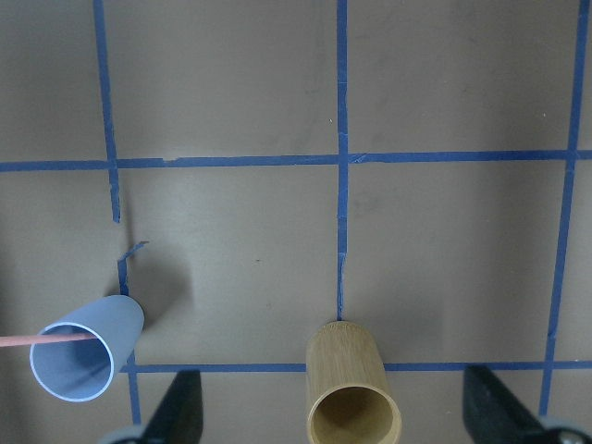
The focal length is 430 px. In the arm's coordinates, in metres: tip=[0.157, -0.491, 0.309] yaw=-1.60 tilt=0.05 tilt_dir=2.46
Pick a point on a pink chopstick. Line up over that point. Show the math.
Pink chopstick: pixel (6, 341)
Spot straight below the gripper: (318, 237)
Gap right in the image: about -0.273 m
Gap up in the image: about -0.070 m
Image right, in the arm's axes = (cos(yaw), sin(yaw)) = (cos(-1.60), sin(-1.60)) = (-0.029, -1.000)
Image up, in the arm's axes = (-sin(yaw), cos(yaw)) = (1.000, -0.029)
Move = gap right * image right + gap up * image up = -0.273 * (-0.029, -1.000) + (-0.070) * (1.000, -0.029) = (-0.062, 0.275) m
Target = tip + move = (0.157, -0.491) + (-0.062, 0.275) = (0.095, -0.216) m
Distance to move = sqrt((-0.062)^2 + 0.275^2) = 0.282 m
Lined up to begin with (within 0.02 m)? 0.282 >= 0.02, so no
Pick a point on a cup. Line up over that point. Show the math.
Cup: pixel (75, 370)
Spot straight below the gripper: (318, 237)
Gap right in the image: about -0.246 m
Gap up in the image: about -0.124 m
Image right, in the arm's axes = (cos(yaw), sin(yaw)) = (cos(-1.60), sin(-1.60)) = (-0.029, -1.000)
Image up, in the arm's axes = (-sin(yaw), cos(yaw)) = (1.000, -0.029)
Move = gap right * image right + gap up * image up = -0.246 * (-0.029, -1.000) + (-0.124) * (1.000, -0.029) = (-0.117, 0.250) m
Target = tip + move = (0.157, -0.491) + (-0.117, 0.250) = (0.040, -0.241) m
Distance to move = sqrt((-0.117)^2 + 0.250^2) = 0.276 m
Lined up to begin with (within 0.02 m)? 0.276 >= 0.02, so no
